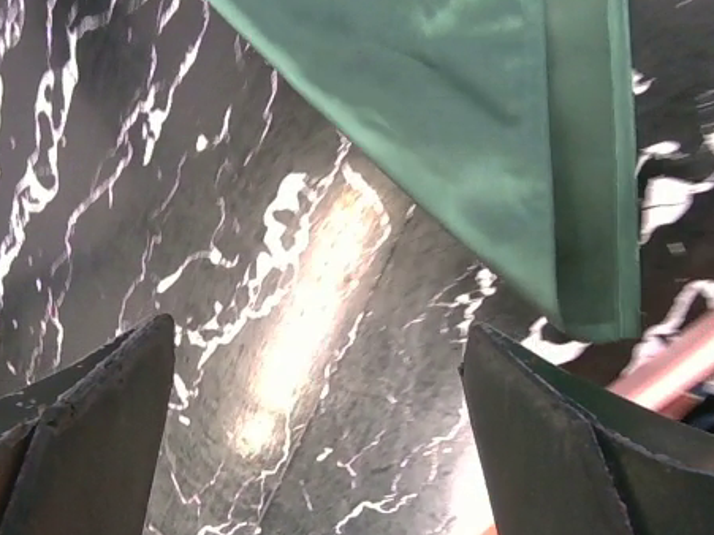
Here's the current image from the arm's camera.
[request] Along the viewing direction, how far away is the spot at pixel (342,398)?
[reply] 28.6 cm.
[request] I'd like the distance from the camera to the spot at pixel (301,238).
[reply] 29.1 cm.
[request] what depth is the spot at pixel (263,497) at
[reply] 30.0 cm.
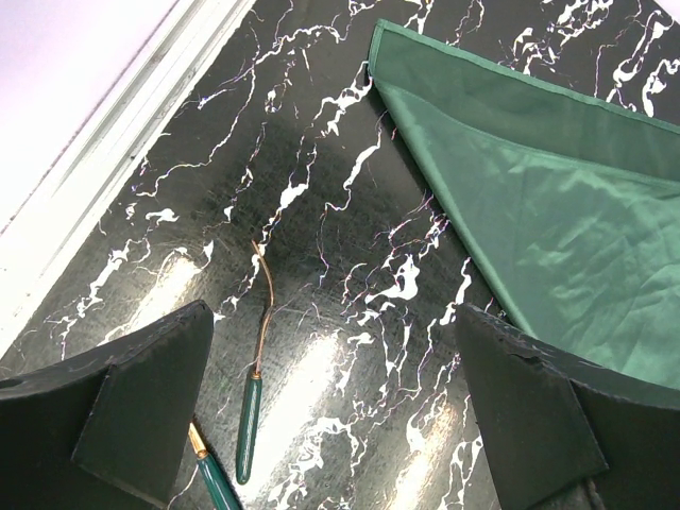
[request] Along the viewing direction, how far away is the spot at pixel (359,298)?
[reply] 35.7 cm.
[request] I'd like the distance from the camera to the spot at pixel (162,350).
[reply] 10.4 cm.
[request] what depth is the spot at pixel (260,75) at
[reply] 34.3 cm.
